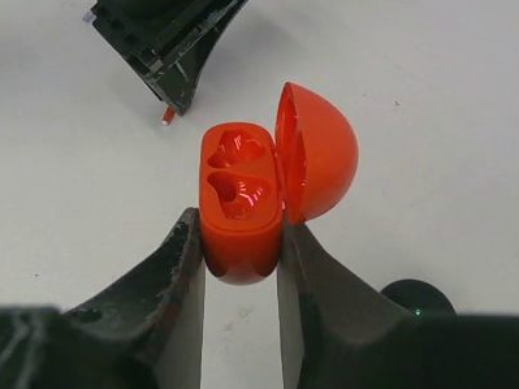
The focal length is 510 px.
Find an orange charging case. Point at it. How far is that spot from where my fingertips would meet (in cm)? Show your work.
Where the fingertips would meet: pixel (244, 221), depth: about 14.9 cm
Orange charging case: pixel (260, 184), depth: about 12.8 cm
Forward = object depth - fingertip depth = 12.8 - 14.9 = -2.1 cm
Right of the fingertips: about 0.4 cm
Down from the fingertips: about -1.2 cm
Distance = sqrt(forward^2 + right^2 + down^2) = sqrt((-2.1)^2 + 0.4^2 + (-1.2)^2) = 2.5 cm
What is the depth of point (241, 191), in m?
0.13
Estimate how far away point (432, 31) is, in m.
0.48
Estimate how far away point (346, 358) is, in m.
0.05
